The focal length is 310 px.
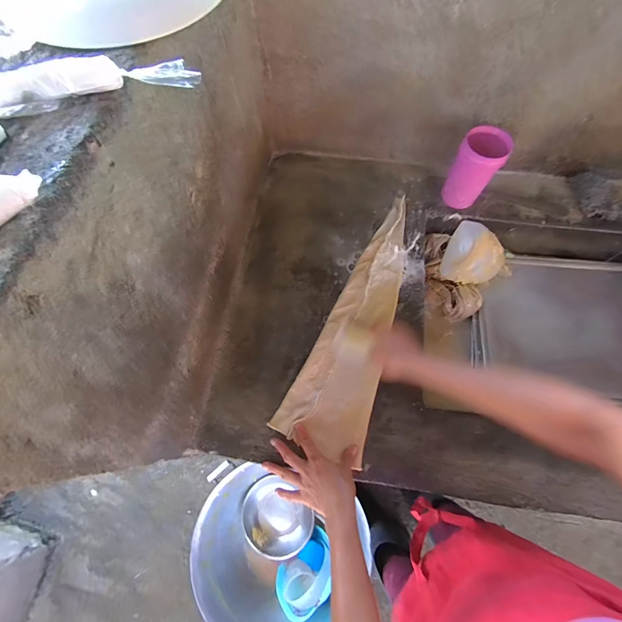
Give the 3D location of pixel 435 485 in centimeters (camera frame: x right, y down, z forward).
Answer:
(20.2, 28.1, 50.0)

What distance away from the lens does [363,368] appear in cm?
54.7

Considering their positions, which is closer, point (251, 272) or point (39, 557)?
point (251, 272)

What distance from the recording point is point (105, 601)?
100.8 cm

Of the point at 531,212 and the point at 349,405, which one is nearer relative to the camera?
the point at 349,405

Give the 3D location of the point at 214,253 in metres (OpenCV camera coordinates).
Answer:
(-0.162, -0.095, 0.518)

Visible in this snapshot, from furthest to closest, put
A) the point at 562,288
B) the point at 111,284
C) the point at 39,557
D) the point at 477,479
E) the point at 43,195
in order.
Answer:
the point at 39,557
the point at 562,288
the point at 477,479
the point at 111,284
the point at 43,195

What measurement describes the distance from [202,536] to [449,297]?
100.1 cm

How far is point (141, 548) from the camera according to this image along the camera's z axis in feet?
3.475

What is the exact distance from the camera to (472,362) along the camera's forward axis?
2.219 ft

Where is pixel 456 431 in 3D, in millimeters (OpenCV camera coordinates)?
(249, 206, 530)

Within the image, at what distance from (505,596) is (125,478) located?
3.987 feet

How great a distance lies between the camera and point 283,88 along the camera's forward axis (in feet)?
2.011

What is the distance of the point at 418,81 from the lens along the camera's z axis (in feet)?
1.871

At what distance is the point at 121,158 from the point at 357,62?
19.23 inches

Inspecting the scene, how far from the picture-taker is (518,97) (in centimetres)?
57.2

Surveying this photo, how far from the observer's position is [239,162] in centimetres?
56.8

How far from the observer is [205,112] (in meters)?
0.415

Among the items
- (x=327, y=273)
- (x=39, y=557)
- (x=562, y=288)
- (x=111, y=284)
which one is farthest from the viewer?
(x=39, y=557)

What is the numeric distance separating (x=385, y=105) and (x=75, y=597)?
5.465 ft

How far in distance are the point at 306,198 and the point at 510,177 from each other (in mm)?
463

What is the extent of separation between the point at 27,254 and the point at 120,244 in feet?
0.290

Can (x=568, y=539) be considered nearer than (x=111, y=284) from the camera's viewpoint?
No
